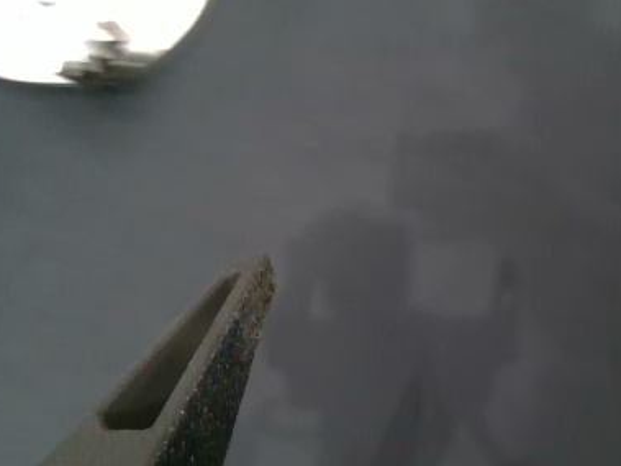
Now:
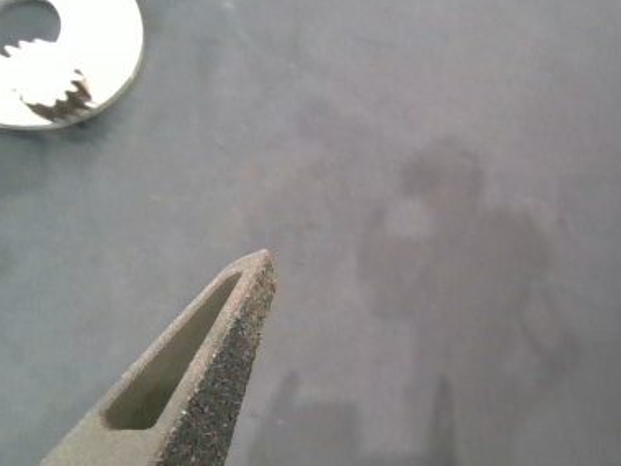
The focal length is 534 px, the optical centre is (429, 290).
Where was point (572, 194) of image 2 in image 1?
out of view
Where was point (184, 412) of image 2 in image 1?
on the gripper
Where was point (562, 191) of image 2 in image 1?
out of view
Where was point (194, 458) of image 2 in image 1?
on the gripper
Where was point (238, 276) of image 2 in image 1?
on the gripper
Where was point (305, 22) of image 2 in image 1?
out of view
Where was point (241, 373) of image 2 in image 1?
on the gripper
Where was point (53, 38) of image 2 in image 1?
out of view
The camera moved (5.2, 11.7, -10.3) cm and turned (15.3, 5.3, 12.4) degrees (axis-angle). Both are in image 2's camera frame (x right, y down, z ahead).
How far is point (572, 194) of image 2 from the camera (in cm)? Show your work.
Same point in image 1: out of view, so can't triangulate
Depth ≈ 42.0 cm
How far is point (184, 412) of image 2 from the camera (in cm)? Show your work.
Same point in image 1: it moves with the camera, so can't triangulate
Depth ≈ 8.0 cm
